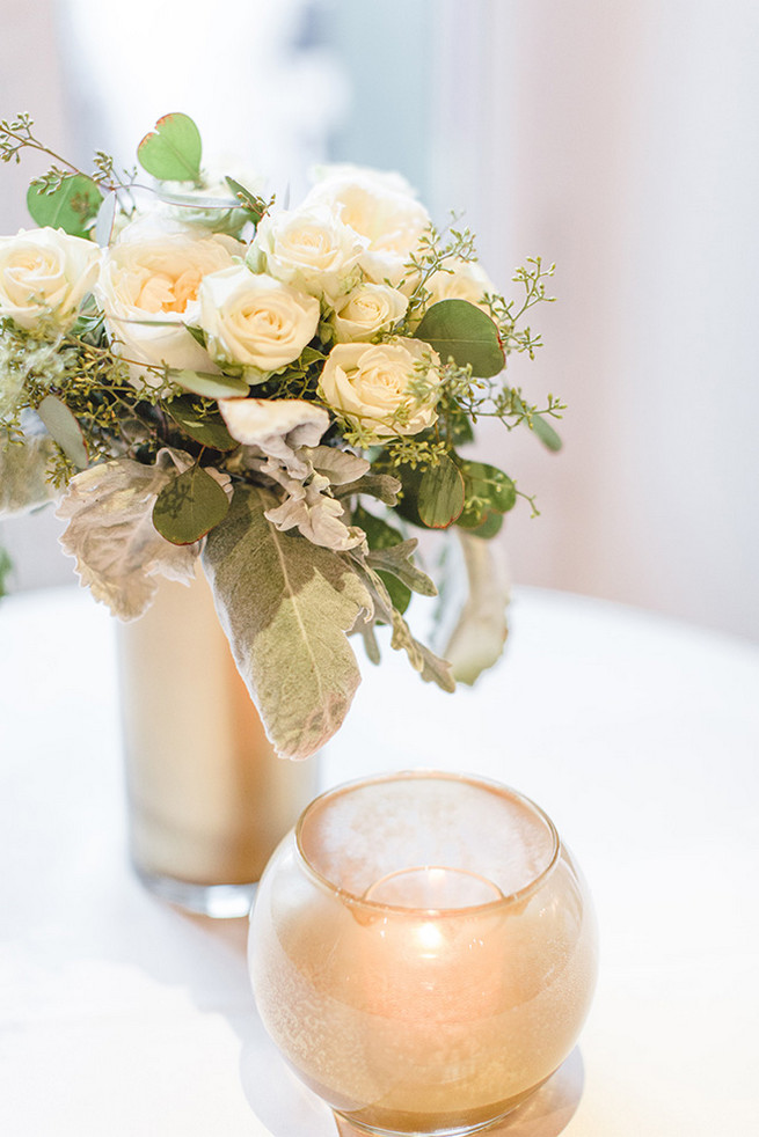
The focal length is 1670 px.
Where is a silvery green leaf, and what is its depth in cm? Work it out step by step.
Position in the image: (286, 622)
Endpoints: (242, 485), (321, 745)
Size in the image = sqrt((321 - 242)^2 + (745 - 485)^2) = 272 px
True size: about 11.5 cm
Distance = focal length * true size / size in the image = 1670 * 11.5 / 272 = 70.6 cm
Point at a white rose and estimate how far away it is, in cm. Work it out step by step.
Position in the image: (160, 291)
Endpoints: (147, 380), (173, 226)
Size in the image = sqrt((173 - 147)^2 + (380 - 226)^2) = 156 px
True size: about 6.7 cm
Distance = focal length * true size / size in the image = 1670 * 6.7 / 156 = 71.7 cm
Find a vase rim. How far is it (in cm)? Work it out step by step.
Position in the image: (422, 910)
Endpoints: (294, 838), (561, 850)
Size in the image = sqrt((561 - 294)^2 + (850 - 838)^2) = 267 px
True size: about 11.1 cm
Distance = focal length * true size / size in the image = 1670 * 11.1 / 267 = 69.4 cm
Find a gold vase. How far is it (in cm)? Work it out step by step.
Position in the image: (201, 757)
Endpoints: (166, 580), (228, 914)
Size in the image = sqrt((228 - 166)^2 + (914 - 580)^2) = 340 px
True size: about 16.9 cm
Distance = focal length * true size / size in the image = 1670 * 16.9 / 340 = 83.0 cm
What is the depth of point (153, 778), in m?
0.839
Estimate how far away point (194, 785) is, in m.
0.829
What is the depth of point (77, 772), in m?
0.987
